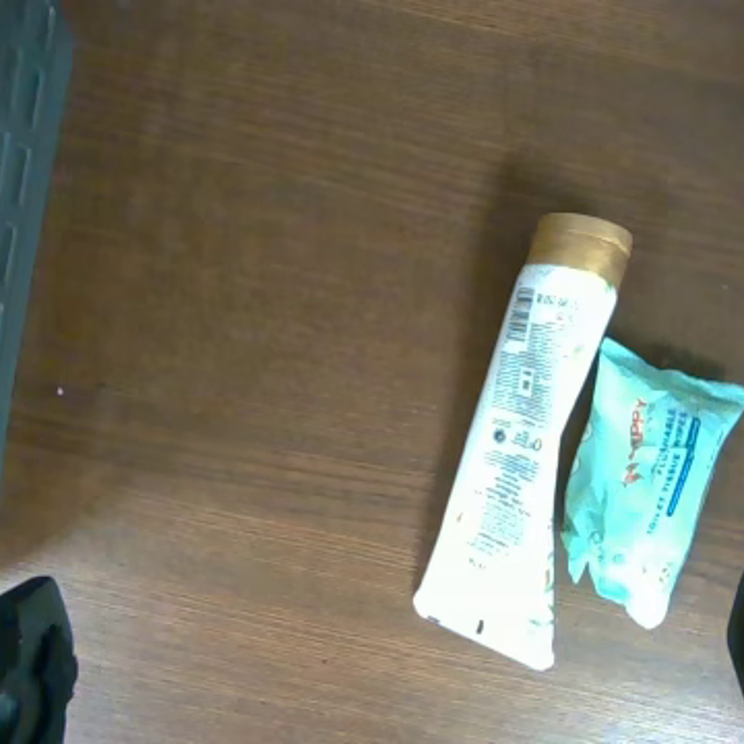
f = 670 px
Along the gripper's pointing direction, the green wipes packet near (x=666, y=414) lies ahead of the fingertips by 8in.
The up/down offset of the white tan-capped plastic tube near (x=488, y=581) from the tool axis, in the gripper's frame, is 6in down.
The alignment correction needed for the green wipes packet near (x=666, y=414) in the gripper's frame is 5in to the right and 3in down.
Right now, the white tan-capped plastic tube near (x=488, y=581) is 10in from the gripper tips.
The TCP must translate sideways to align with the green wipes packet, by 5in to the right.
